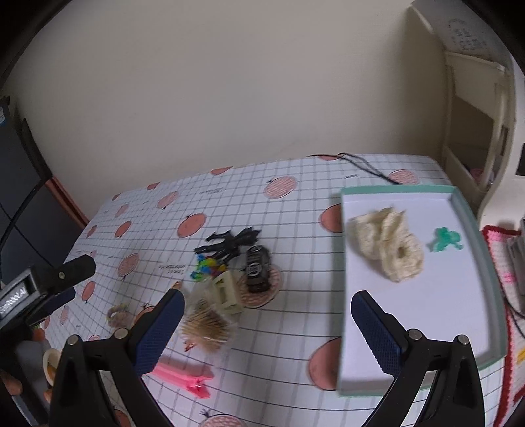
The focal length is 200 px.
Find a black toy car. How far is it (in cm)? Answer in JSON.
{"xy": [258, 255], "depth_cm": 26.9}
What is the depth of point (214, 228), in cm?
37.3
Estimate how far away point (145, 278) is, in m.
0.335
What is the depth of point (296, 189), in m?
0.384
